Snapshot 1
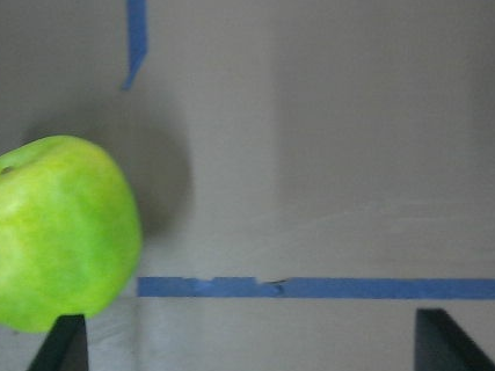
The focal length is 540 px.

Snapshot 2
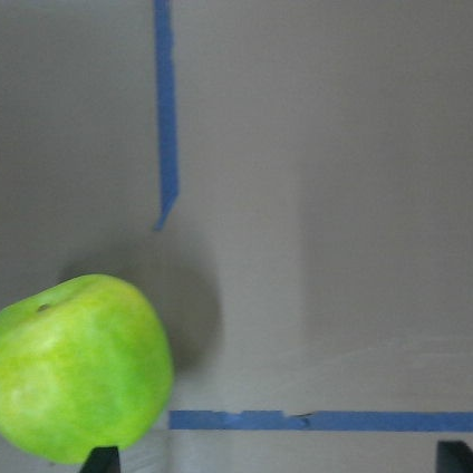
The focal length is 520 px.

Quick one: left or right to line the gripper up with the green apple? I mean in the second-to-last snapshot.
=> left
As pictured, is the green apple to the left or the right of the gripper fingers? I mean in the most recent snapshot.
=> left
